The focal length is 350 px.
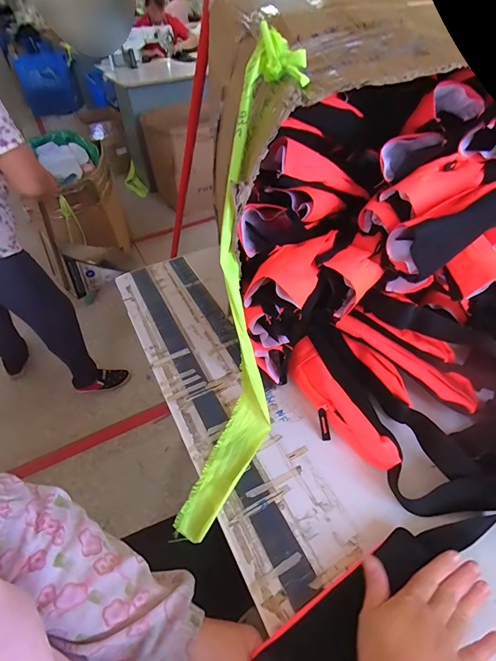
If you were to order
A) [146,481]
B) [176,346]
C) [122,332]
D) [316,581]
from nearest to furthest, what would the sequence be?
[316,581]
[176,346]
[146,481]
[122,332]

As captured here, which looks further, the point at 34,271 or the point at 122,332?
the point at 122,332

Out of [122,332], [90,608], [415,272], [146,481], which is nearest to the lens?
[90,608]

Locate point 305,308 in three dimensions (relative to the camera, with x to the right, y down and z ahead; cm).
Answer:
(7.2, -2.7, 43.0)

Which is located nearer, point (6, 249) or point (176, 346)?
point (176, 346)

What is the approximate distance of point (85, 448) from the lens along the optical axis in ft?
4.302

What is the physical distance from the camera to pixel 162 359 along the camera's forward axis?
24.71 inches

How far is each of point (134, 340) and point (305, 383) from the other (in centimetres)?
123.3

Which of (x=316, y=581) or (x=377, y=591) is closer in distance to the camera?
(x=377, y=591)

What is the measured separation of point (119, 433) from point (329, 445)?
1.068 meters

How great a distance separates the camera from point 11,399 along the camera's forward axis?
5.010 ft

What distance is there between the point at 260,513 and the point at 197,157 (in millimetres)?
2088

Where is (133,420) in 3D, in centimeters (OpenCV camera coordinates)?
(-44.9, 35.4, 136.3)

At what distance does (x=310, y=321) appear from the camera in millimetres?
579

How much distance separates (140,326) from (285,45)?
0.505 metres

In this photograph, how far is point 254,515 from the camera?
1.443 ft

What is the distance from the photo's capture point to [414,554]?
394 mm

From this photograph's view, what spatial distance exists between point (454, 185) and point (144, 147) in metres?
2.405

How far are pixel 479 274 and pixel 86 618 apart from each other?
60.6cm

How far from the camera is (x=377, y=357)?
54.1 centimetres

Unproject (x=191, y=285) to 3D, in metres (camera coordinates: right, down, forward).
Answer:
(-0.125, -0.101, 0.774)

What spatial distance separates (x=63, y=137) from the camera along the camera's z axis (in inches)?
70.24

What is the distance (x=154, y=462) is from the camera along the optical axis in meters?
1.257
